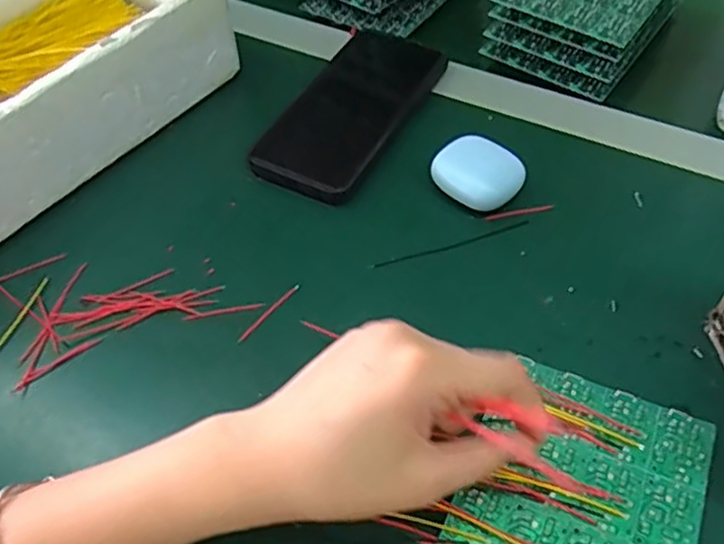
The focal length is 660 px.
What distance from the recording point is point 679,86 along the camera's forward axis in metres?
0.57

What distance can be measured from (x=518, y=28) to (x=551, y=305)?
0.774 feet

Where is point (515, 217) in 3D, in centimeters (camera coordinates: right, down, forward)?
(9.6, -3.4, 41.3)

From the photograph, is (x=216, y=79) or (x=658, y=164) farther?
(x=216, y=79)

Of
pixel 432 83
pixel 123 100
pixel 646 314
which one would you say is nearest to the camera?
pixel 646 314

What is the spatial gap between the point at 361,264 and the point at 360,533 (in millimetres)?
160

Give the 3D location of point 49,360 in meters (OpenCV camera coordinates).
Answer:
(-0.177, 0.050, 0.372)

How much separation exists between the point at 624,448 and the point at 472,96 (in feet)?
0.91

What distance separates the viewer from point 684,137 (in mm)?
458

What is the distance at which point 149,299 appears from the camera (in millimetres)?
392

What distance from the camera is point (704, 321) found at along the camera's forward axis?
0.36 meters

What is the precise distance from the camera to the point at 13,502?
10.70 inches

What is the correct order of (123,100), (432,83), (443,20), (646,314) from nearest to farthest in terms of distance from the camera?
(646,314) → (123,100) → (432,83) → (443,20)

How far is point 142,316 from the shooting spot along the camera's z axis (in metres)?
0.39

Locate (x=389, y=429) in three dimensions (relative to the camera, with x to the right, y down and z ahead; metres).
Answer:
(0.010, 0.059, 0.244)

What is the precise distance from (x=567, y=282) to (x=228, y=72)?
0.982 feet

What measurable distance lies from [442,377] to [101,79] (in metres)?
0.31

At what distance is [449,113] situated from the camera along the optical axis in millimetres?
474

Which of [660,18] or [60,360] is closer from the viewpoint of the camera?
[60,360]

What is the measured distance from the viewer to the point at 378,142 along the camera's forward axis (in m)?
0.45

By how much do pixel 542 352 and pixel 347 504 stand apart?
0.16m

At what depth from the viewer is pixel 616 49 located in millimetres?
457
